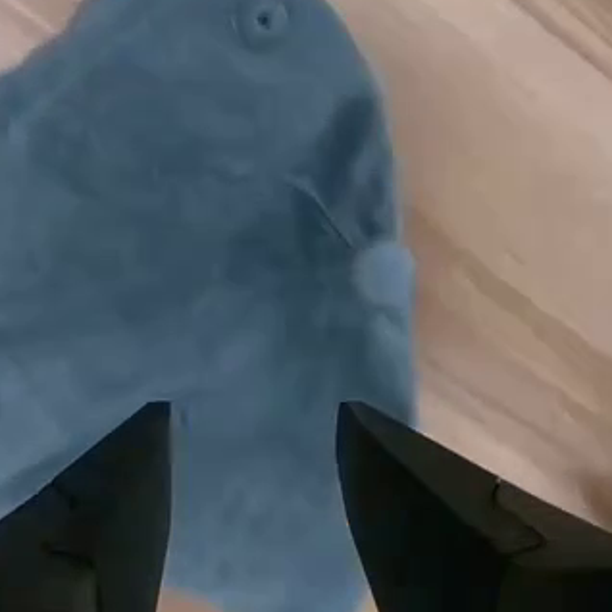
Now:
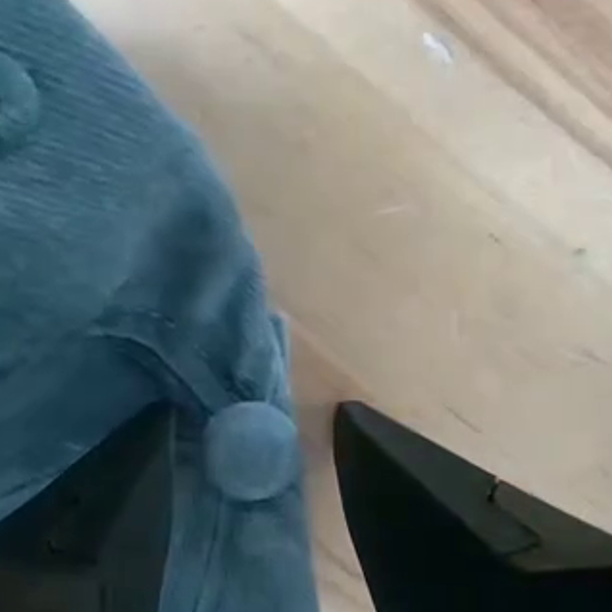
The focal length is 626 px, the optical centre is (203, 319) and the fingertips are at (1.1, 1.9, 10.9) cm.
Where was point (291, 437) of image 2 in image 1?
[413, 273]
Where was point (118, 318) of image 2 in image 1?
[304, 173]
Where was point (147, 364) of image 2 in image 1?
[314, 216]
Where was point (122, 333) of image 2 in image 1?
[303, 187]
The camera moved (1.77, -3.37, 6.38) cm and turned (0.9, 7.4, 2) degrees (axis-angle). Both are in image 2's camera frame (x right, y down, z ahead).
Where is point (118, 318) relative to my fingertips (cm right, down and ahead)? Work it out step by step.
Same point in image 1: (304, 173)
Lens distortion: small
Corrected for the turn = (304, 173) rotated by (-0.9, -7.4, -2) degrees = (217, 183)
Disparity in y = 183 − 318 = -135 px
Pixels from centre = 183 − 319 = -136 px
Depth = (focal length × move down − pixels from centre × move ahead) ÷ disparity = (626 × (-3.37) − (-136) × 6.38) ÷ (-135) = (-2109.62 − (-867.68)) ÷ (-135) = -1241.94 ÷ (-135) = 9.2 cm
Right of the camera = (x − centre x) × depth ÷ focal length = (118 − 203) × 9.2 ÷ 626 = -1.2 cm
Down from the camera = (y − centre y) × depth ÷ focal length = (318 − 319) × 9.2 ÷ 626 = 0.0 cm
Offset = (right, down, depth) − fingertips = (-1.2, 0.0, 9.2) − (1.1, 1.9, 10.9) = (-2.3, -1.9, -1.7) cm
Between the fingers? no
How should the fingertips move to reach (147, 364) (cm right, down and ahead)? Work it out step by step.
Same point in image 1: (314, 216)
Lens distortion: small
Corrected for the turn = (314, 216) rotated by (-0.9, -7.4, -2) degrees = (228, 225)
Disparity in y = 225 − 364 = -139 px
Pixels from centre = 225 − 319 = -94 px
Depth = (focal length × move down − pixels from centre × move ahead) ÷ disparity = (626 × (-3.37) − (-94) × 6.38) ÷ (-139) = (-2109.62 − (-599.72)) ÷ (-139) = -1509.9 ÷ (-139) = 10.9 cm
Right of the camera = (x − centre x) × depth ÷ focal length = (147 − 203) × 10.9 ÷ 626 = -1.0 cm
Down from the camera = (y − centre y) × depth ÷ focal length = (364 − 319) × 10.9 ÷ 626 = 0.8 cm
Offset = (right, down, depth) − fingertips = (-1.0, 0.8, 10.9) − (1.1, 1.9, 10.9) = (-2.1, -1.1, 0.0) cm
Between the fingers? maybe
